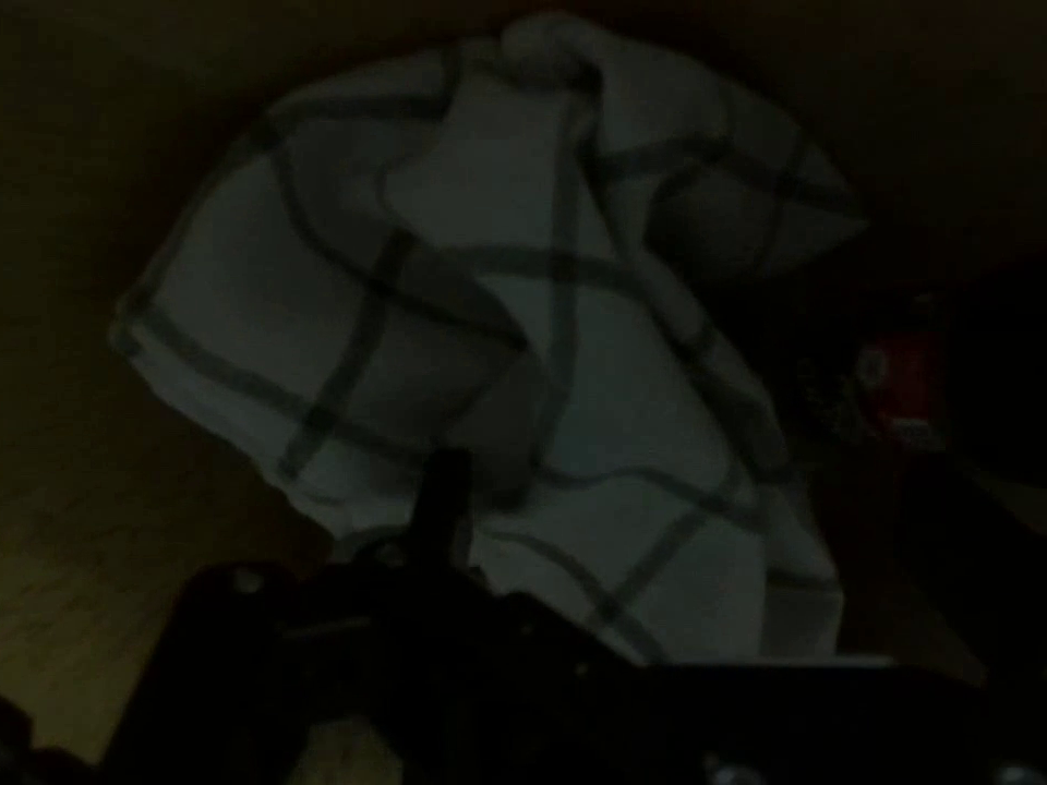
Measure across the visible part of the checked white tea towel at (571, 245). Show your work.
Real size ≈ 8.3 cm
Endpoints: (474, 481), (654, 47)
Apparent size = √((654 − 474)² + (481 − 47)²) = 470 px
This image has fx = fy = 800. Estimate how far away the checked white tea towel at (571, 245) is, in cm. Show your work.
Depth = focal length × real size ÷ apparent size = 800 × 8.3 ÷ 470 = 14.1 cm
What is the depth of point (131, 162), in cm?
13.1
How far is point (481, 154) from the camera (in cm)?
12.9
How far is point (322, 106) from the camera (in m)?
0.136
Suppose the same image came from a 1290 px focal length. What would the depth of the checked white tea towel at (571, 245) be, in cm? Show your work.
Depth = focal length × real size ÷ apparent size = 1290 × 8.3 ÷ 470 = 22.8 cm
